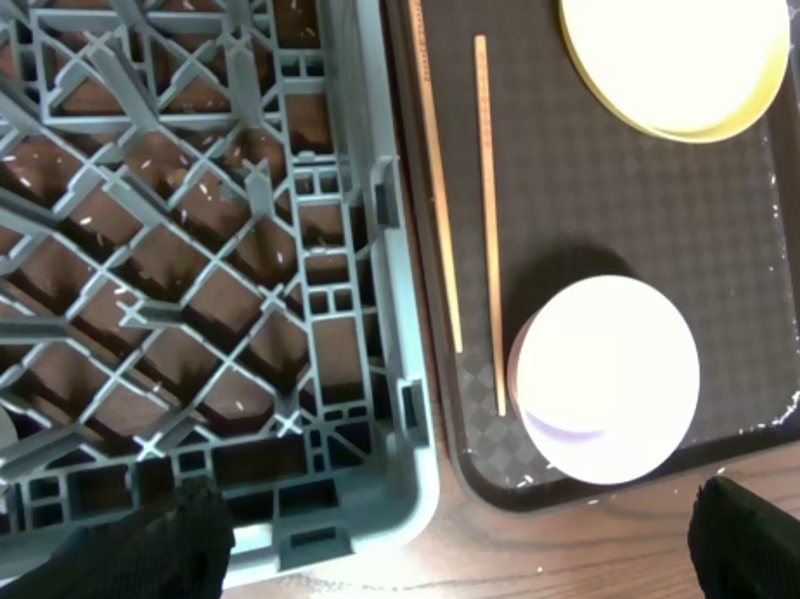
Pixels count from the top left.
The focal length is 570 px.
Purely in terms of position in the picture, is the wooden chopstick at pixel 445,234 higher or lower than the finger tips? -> higher
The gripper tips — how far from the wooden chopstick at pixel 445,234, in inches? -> around 10.2 in
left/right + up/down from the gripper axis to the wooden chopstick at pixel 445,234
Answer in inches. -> left: 0.2 in / down: 1.5 in
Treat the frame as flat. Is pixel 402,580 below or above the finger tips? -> below
